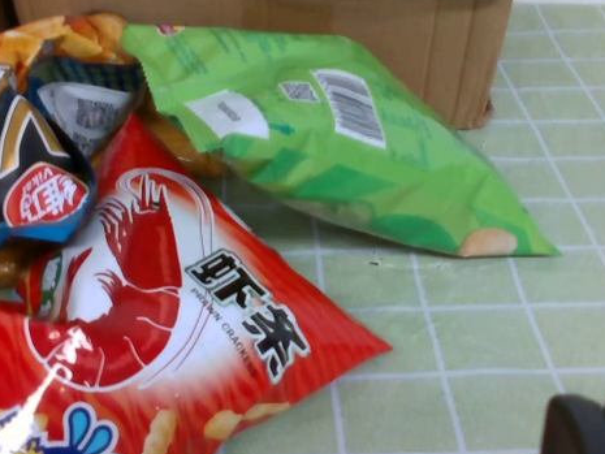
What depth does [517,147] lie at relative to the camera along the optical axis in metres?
0.50

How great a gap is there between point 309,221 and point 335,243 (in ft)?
0.07

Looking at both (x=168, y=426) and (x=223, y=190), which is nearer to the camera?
(x=168, y=426)

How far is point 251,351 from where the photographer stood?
0.29 m

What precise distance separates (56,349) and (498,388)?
0.20 meters

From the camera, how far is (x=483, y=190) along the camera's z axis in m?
0.38

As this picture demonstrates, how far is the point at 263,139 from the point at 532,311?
17.7cm

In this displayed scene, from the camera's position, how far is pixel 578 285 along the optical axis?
0.41 m

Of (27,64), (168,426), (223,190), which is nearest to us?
(168,426)

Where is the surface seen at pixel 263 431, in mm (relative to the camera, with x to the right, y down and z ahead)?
(-16, 86, 331)

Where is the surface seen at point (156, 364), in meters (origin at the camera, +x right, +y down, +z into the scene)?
(-0.050, 0.047, 0.270)

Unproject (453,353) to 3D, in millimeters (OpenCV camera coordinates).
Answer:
(70, 59, 369)

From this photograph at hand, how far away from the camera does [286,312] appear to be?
0.32m

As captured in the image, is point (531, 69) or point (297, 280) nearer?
point (297, 280)

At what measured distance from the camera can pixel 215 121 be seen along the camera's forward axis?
304 mm

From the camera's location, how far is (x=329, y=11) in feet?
1.50

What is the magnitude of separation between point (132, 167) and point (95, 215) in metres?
0.04

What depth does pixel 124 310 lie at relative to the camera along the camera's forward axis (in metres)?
0.27

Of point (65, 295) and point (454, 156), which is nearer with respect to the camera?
point (65, 295)

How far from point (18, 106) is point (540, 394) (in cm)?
25.3

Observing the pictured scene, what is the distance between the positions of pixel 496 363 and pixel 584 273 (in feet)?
0.28

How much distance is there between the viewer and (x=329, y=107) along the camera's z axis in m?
0.33

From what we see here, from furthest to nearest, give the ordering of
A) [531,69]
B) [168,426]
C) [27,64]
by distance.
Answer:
[531,69], [27,64], [168,426]
